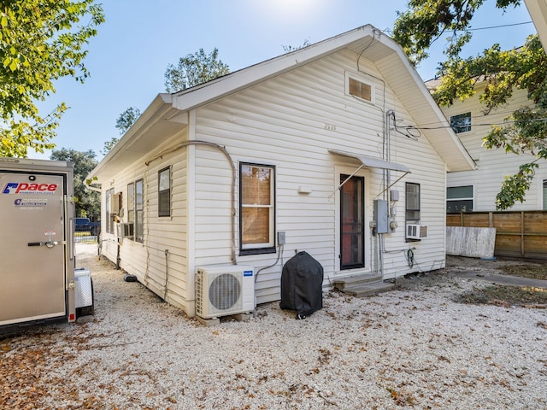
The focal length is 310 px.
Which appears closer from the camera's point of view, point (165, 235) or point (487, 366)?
point (487, 366)

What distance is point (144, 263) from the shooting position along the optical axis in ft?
21.7

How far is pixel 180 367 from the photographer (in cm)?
307

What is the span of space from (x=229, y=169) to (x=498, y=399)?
4014mm

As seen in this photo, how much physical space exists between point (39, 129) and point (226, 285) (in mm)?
6496

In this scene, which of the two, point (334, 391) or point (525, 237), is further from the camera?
point (525, 237)

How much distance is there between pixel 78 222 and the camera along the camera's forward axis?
20797 millimetres

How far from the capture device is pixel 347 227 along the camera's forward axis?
21.6 ft

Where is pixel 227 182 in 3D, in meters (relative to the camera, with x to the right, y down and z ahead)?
(-0.70, -0.35, 4.81)

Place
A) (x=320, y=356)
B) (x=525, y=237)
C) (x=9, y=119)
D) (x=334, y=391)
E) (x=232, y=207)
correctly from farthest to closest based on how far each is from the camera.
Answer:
1. (x=525, y=237)
2. (x=9, y=119)
3. (x=232, y=207)
4. (x=320, y=356)
5. (x=334, y=391)

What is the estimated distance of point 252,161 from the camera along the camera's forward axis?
508 centimetres

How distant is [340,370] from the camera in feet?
9.99

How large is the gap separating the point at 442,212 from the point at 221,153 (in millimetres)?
7030

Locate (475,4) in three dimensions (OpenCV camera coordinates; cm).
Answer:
(616, -611, 952)

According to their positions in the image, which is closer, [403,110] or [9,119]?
[9,119]

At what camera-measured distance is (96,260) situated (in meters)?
10.7

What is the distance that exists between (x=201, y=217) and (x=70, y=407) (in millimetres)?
2604

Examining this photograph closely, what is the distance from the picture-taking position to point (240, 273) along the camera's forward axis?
14.4 ft

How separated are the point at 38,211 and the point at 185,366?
99.6 inches

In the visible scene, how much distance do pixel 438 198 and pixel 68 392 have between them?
29.7 feet

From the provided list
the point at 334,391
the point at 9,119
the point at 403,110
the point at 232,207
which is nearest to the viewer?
the point at 334,391

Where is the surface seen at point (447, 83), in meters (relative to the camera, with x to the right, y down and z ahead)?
(6.38, -4.47, 11.46)

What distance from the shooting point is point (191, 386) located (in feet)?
9.00
